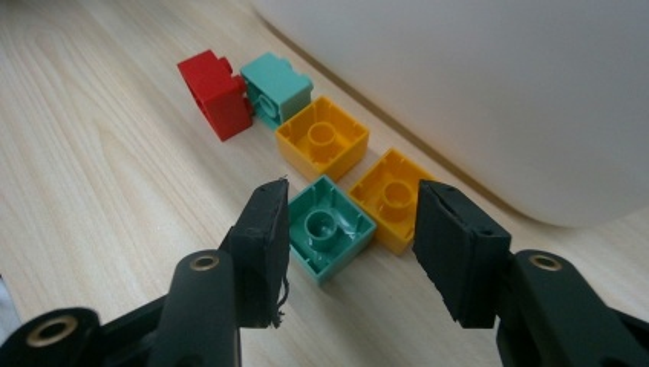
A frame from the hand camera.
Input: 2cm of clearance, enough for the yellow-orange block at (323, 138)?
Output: No
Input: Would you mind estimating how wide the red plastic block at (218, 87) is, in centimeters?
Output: About 2.3cm
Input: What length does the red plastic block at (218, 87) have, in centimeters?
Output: About 4.1cm
